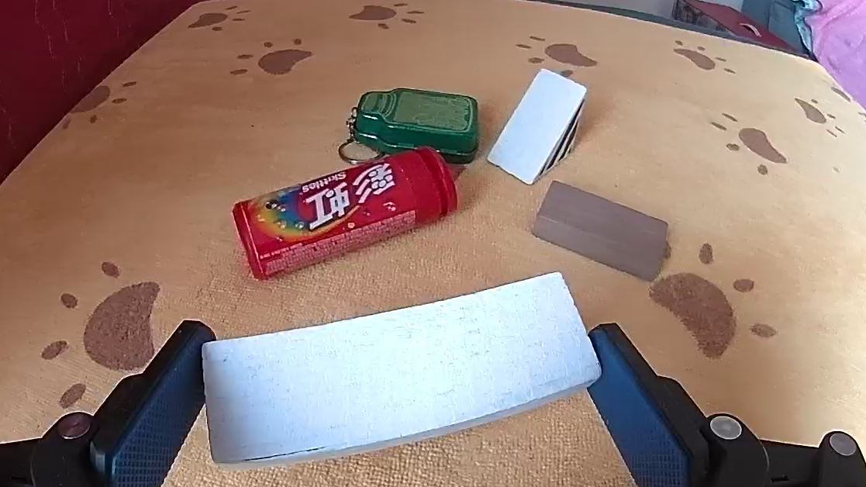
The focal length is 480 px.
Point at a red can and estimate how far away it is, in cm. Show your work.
Position in the image: (360, 205)
Edge pixels: (242, 243), (452, 176)
Size in the image = sqrt((452 - 242)^2 + (243 - 176)^2) = 220 px
True size: about 8.9 cm
Depth = focal length * true size / size in the image = 480 * 8.9 / 220 = 19.4 cm
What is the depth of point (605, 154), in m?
0.251
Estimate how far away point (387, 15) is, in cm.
40.6
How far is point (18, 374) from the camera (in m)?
0.140
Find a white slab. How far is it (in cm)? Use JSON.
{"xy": [429, 370], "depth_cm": 9.9}
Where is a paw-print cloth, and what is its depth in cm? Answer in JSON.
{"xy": [786, 307], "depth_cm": 16.7}
